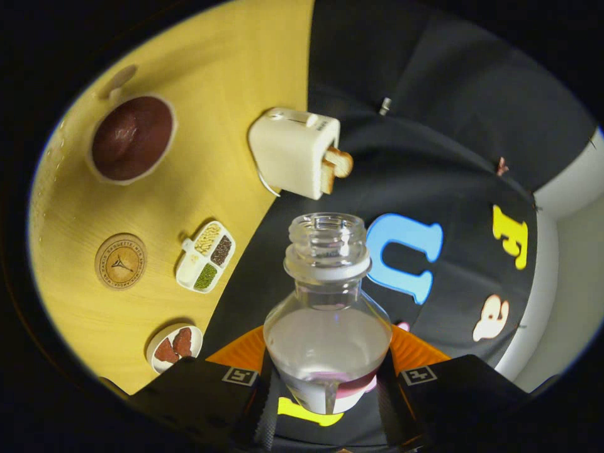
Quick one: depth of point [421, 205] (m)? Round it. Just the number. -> 0.71
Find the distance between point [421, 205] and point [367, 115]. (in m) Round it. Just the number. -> 0.59
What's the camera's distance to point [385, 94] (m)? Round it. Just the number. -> 0.75
